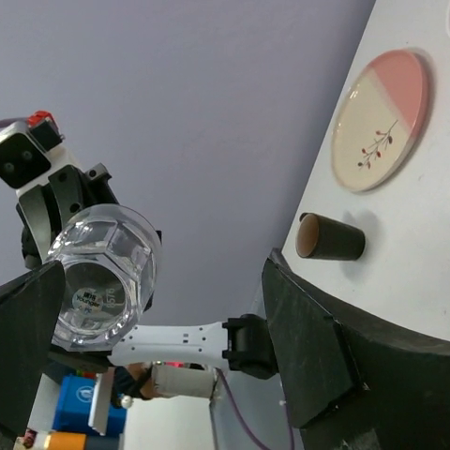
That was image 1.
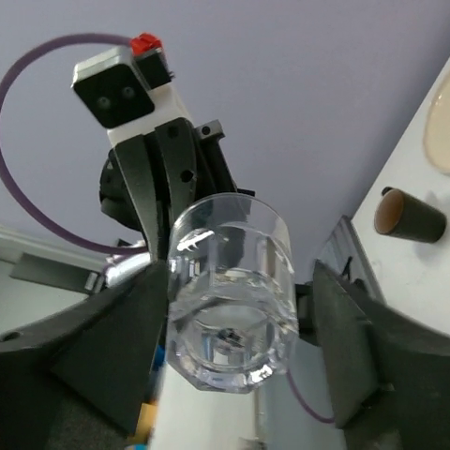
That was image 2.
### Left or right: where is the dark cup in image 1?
right

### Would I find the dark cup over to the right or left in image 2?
right

